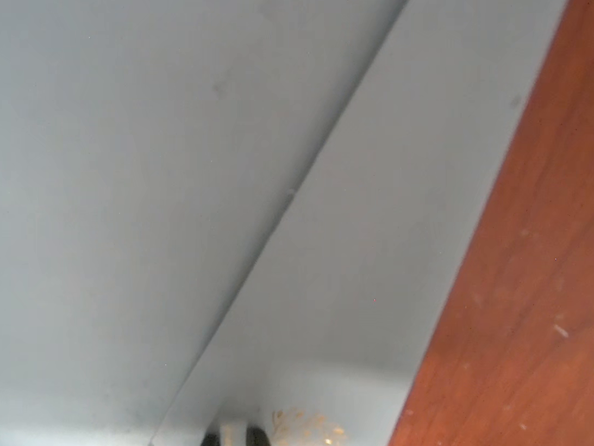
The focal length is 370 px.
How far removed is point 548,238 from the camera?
0.265ft

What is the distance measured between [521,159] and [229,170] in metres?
0.051

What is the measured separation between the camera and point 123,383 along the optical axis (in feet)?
0.246

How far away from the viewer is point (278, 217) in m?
0.068

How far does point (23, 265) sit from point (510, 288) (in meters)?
0.097

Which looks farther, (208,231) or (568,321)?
(568,321)

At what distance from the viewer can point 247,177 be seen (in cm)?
6.5

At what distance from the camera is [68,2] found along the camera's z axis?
5.0 cm

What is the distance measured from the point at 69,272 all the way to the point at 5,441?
0.165 feet

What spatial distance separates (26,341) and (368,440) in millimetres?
84

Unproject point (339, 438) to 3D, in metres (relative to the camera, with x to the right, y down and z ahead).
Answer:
(0.010, 0.051, 0.093)

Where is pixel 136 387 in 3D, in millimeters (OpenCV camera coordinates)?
(-36, 35, 76)

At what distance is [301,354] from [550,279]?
0.053m

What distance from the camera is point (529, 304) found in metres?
0.087

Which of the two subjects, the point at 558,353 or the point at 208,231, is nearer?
the point at 208,231

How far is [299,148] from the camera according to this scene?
6.5cm

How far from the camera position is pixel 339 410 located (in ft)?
0.290

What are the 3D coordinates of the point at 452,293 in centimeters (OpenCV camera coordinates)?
(3.1, 1.4, 8.1)

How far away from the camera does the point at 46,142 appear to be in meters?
0.056

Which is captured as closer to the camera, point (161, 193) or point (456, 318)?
point (161, 193)
